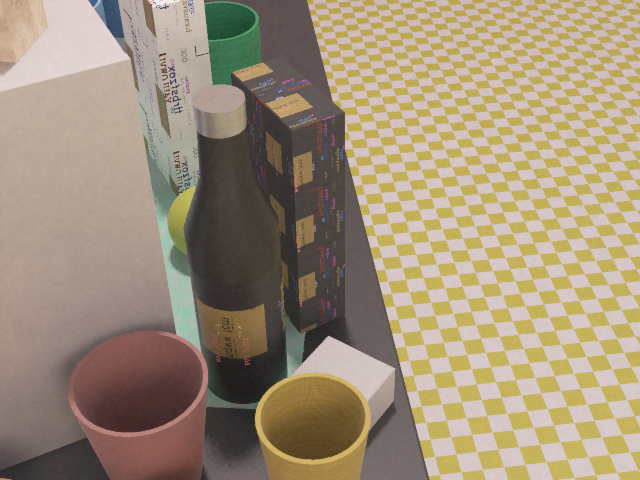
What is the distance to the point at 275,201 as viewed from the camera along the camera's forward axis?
2.163 ft

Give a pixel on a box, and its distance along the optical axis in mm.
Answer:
(300, 184), 622 mm

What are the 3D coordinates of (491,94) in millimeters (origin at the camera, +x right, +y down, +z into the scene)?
(415, -352, 2293)

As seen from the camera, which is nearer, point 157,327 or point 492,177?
point 157,327

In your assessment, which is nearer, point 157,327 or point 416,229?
point 157,327

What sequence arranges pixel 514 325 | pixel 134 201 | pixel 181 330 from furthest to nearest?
1. pixel 514 325
2. pixel 181 330
3. pixel 134 201

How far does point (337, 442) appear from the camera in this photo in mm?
583

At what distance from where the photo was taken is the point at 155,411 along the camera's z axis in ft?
2.056

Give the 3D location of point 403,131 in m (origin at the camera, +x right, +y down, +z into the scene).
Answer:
(0.192, -0.250, 2.179)

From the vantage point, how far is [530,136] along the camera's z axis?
7.070 ft

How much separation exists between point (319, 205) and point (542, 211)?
1.385 meters

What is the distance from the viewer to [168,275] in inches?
30.10

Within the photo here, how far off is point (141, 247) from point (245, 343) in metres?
0.102

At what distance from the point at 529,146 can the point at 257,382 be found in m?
1.591

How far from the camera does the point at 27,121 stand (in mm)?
484

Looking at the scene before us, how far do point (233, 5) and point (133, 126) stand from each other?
1.563 ft

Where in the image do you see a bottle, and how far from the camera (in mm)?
[234, 256], 573 mm

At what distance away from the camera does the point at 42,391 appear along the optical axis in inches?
23.59

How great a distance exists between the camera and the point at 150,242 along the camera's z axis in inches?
22.37
